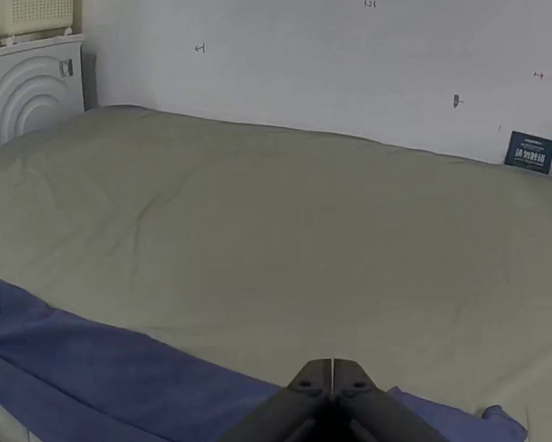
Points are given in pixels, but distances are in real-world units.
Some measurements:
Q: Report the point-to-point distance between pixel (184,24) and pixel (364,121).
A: From pixel (184,24) to pixel (364,121) it is 81.9 cm.
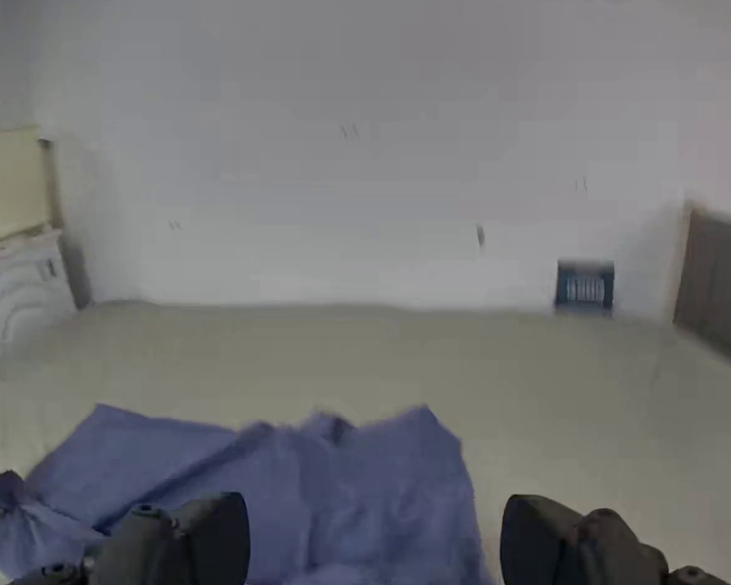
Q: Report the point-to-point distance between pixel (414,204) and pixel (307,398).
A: From pixel (414,204) to pixel (307,398) it is 60.0 cm.
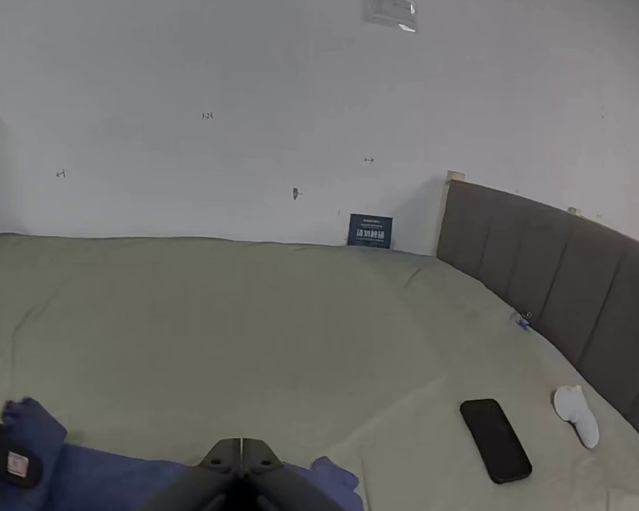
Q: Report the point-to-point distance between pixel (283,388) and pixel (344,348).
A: From pixel (283,388) to pixel (344,348) it is 15.9 cm.
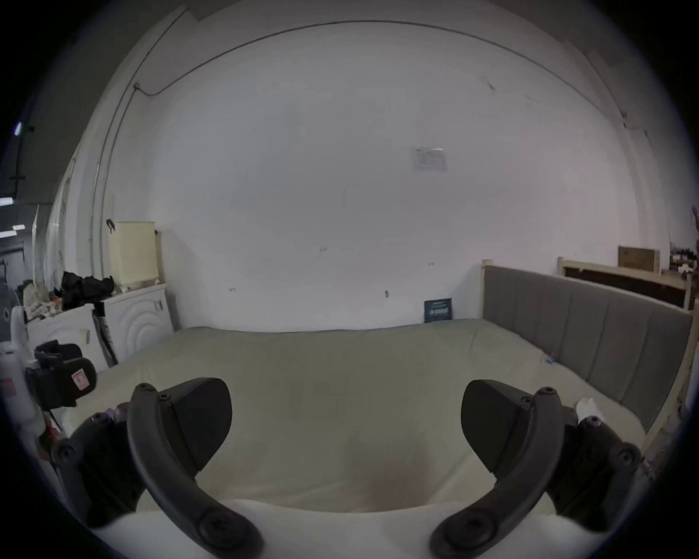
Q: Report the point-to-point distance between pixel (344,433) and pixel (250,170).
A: From pixel (344,433) to pixel (250,170) it is 142.1 cm.
